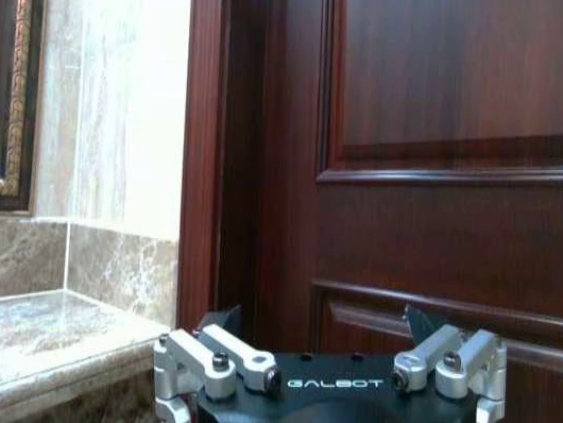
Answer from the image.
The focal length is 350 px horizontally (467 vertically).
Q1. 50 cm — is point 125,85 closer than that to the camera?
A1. No.

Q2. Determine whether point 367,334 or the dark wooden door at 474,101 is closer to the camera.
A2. dark wooden door at 474,101

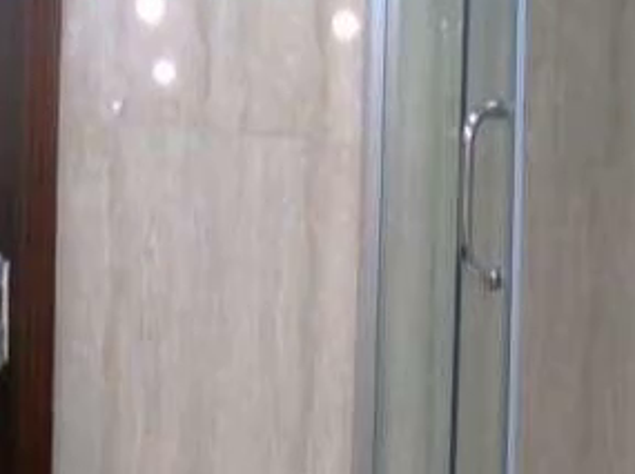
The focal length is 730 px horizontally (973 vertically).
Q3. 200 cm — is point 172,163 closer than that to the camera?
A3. Yes.

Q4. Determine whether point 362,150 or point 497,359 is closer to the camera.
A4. point 497,359

